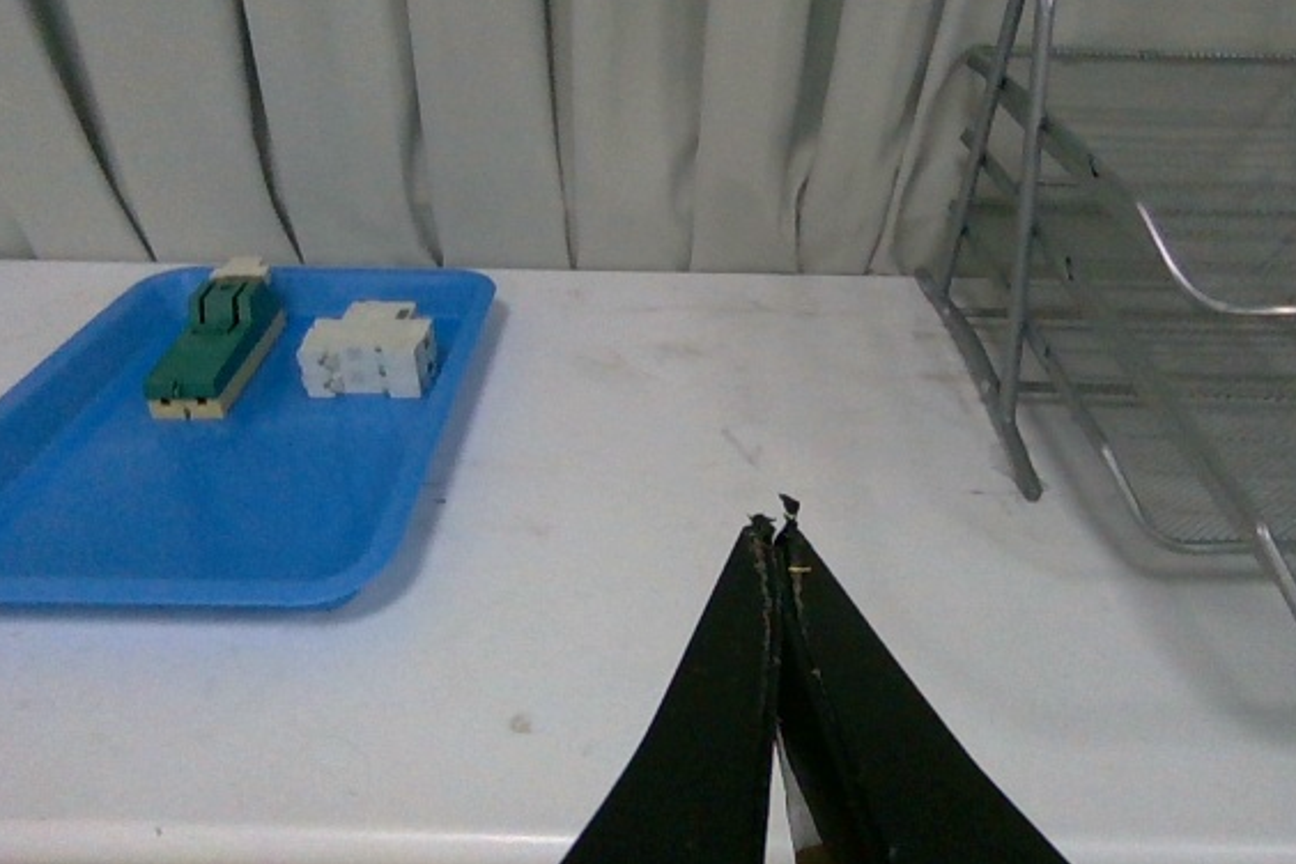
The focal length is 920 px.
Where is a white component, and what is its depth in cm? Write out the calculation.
Pixel: (366, 350)
Edges: (299, 349), (437, 349)
Span in the image = 437 - 299 = 138 px
True span ~ 8.3 cm
Depth = focal length * true span / span in the image = 920 * 8.3 / 138 = 55.3 cm
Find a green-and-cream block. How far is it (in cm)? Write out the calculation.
Pixel: (212, 341)
Edges: (186, 327), (256, 367)
Span in the image = sqrt((256 - 186)**2 + (367 - 327)**2) = 81 px
True span ~ 5.2 cm
Depth = focal length * true span / span in the image = 920 * 5.2 / 81 = 59.1 cm
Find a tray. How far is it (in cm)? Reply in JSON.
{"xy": [79, 538], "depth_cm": 47.1}
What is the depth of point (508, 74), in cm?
63.5
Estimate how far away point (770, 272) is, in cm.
74.1
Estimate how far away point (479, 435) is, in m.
0.55
